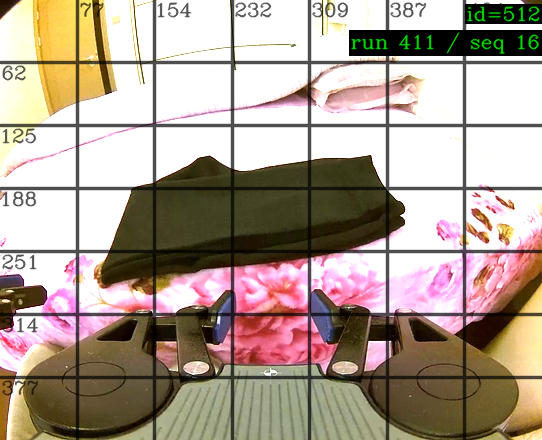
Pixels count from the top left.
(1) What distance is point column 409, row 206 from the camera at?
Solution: 40.8 cm
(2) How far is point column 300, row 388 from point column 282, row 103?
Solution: 105.1 cm
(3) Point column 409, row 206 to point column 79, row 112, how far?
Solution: 135.4 cm
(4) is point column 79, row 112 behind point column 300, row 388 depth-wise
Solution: Yes
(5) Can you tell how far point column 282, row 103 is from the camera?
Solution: 93.2 cm
